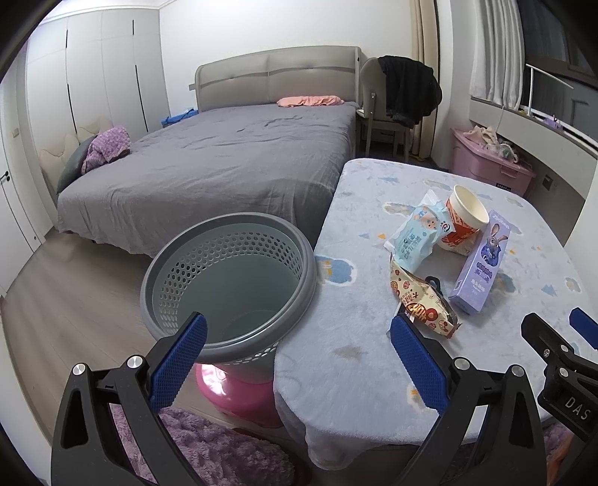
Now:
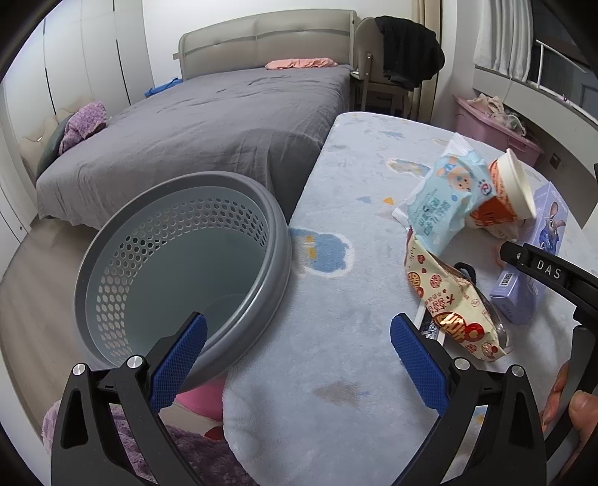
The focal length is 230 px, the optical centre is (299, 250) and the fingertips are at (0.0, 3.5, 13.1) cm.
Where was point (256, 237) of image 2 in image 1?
[287, 262]
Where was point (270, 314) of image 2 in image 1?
[305, 307]
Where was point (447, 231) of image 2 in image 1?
[419, 255]
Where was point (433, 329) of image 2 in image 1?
[407, 315]
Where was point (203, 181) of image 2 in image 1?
[244, 219]
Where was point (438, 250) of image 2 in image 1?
[413, 268]
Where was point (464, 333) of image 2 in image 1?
[425, 315]
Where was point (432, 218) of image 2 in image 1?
[409, 247]
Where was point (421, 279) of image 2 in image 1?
[398, 284]
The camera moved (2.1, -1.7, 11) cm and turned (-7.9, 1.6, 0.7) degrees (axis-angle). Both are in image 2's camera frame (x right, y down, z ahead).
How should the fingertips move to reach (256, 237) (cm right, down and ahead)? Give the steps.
Match in image 1: (287, 262)
Lens distortion: small
With the camera's turn undone = (287, 262) rotated by (7.9, -1.6, -0.7) degrees = (280, 230)
Shift in x = 280 - 256 = 24 px
Pixels from centre = 280 - 299 = -19 px
Depth = (focal length · move right - pixels from centre · move ahead) / shift = (230 · 2.1 - (-19) · 11) / 24 = (483 - (-209)) / 24 = 692 / 24 = 28.8 cm
Right of the camera = (x - centre x) · depth / focal length = (256 - 299) · 28.8 / 230 = -5.4 cm
Down from the camera = (y - centre y) · depth / focal length = (237 - 250) · 28.8 / 230 = -1.6 cm
Offset = (right, down, depth) - fingertips = (-5.4, -1.6, 28.8) - (0.0, 3.5, 13.1) = (-5.4, -5.1, 15.7) cm
Between the fingers? no
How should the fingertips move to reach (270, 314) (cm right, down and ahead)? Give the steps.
Match in image 1: (305, 307)
Lens distortion: small
With the camera's turn undone = (305, 307) rotated by (7.9, -1.6, -0.7) degrees = (299, 274)
Shift in y = 274 - 314 = -40 px
Pixels from centre = 274 - 250 = 24 px
Depth = (focal length · move down - pixels from centre · move ahead) / shift = (230 · (-1.7) - 24 · 11) / (-40) = (-391 - 264) / (-40) = -655 / (-40) = 16.4 cm
Right of the camera = (x - centre x) · depth / focal length = (270 - 299) · 16.4 / 230 = -2.1 cm
Down from the camera = (y - centre y) · depth / focal length = (314 - 250) · 16.4 / 230 = 4.6 cm
Offset = (right, down, depth) - fingertips = (-2.1, 4.6, 16.4) - (0.0, 3.5, 13.1) = (-2.1, 1.1, 3.3) cm
Between the fingers? no
